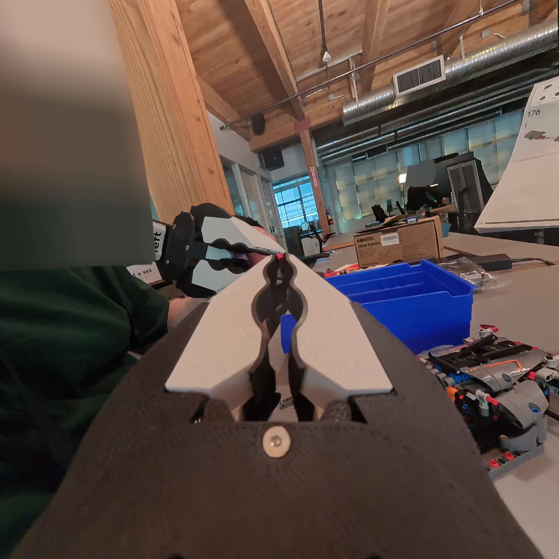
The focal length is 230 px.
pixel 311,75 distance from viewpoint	3.93 m
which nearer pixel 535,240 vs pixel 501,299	Pixel 501,299
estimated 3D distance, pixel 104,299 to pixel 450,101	6.42 m
